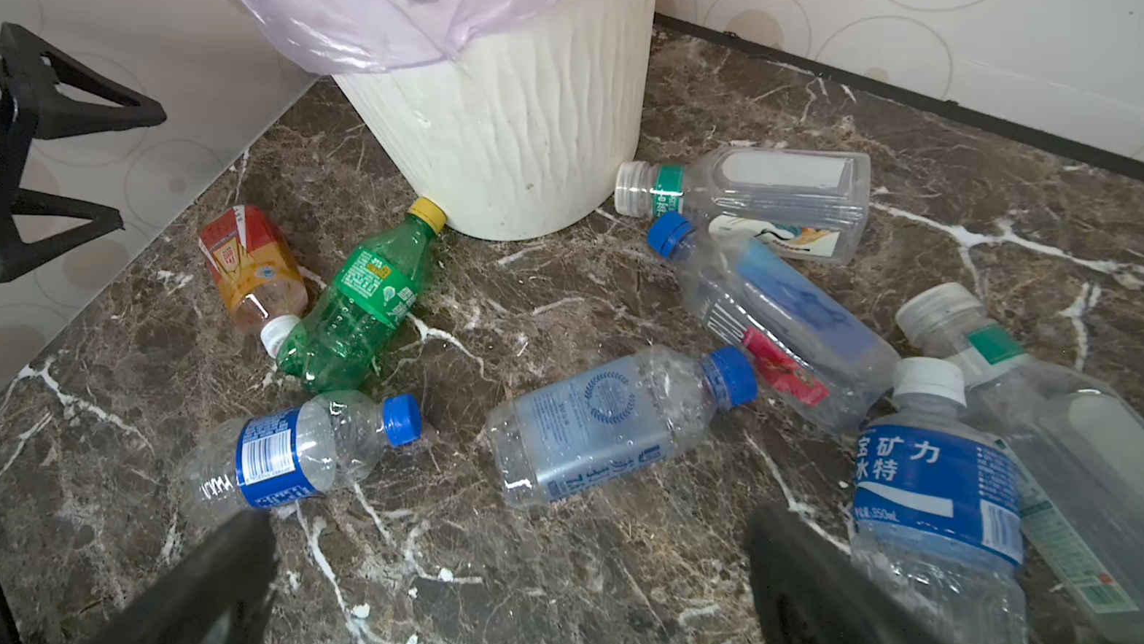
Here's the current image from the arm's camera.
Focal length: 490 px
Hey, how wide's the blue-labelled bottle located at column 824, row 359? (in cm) 5.5 centimetres
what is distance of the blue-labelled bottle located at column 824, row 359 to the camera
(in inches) 10.7 inches
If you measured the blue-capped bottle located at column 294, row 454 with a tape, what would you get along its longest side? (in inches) 6.5 inches
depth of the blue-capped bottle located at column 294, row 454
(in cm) 31.0 centimetres
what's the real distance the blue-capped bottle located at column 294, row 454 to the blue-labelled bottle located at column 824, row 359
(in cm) 32.0 centimetres
